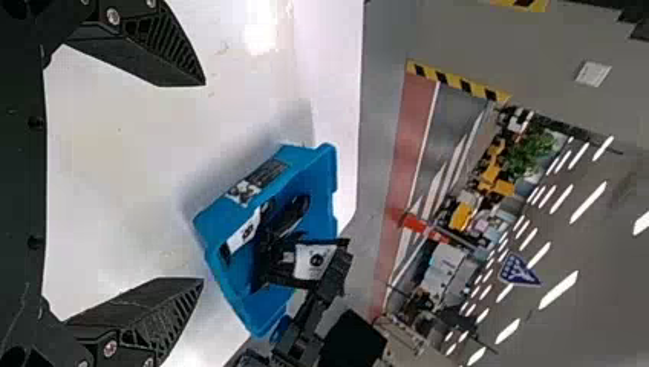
**Would swinging the camera left bring the green plant closer to the middle of the image?**
No.

**If a hook dragged the green plant horizontally until it reached the nearer side edge of the picture, would it move left or right?**
Right.

